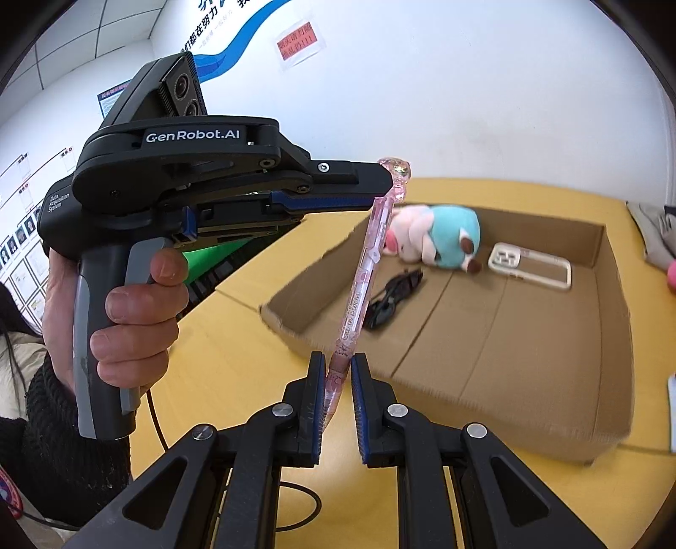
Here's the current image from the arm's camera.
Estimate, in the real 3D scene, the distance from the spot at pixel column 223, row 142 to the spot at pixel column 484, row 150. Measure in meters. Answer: 0.890 m
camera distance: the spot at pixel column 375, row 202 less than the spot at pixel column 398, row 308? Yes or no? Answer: Yes
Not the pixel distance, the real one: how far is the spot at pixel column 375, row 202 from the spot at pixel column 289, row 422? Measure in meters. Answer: 0.117 m
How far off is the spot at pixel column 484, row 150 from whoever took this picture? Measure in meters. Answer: 0.653 m
